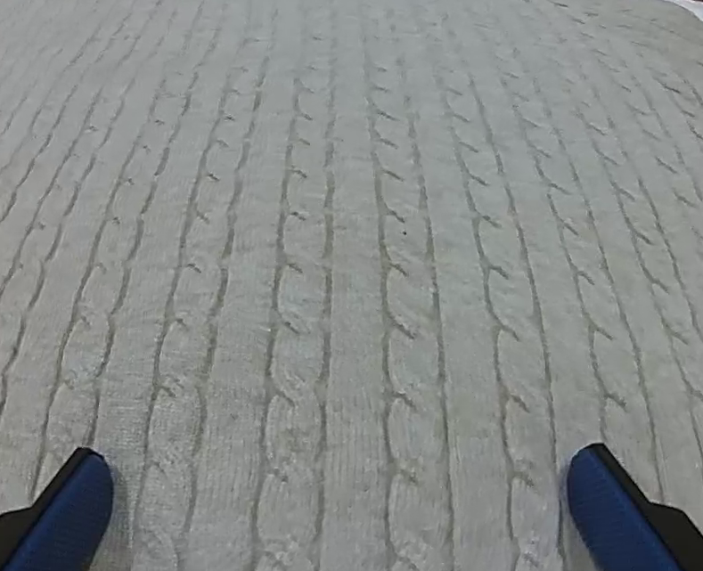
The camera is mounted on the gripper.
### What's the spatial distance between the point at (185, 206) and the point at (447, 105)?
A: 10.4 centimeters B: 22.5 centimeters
A

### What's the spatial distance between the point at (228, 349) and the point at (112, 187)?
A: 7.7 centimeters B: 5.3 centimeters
A

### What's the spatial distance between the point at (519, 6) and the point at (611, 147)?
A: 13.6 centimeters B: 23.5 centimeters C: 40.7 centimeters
A

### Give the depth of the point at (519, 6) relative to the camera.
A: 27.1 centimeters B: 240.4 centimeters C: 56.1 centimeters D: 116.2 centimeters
A

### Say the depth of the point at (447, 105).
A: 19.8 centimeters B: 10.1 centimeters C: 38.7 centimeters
A

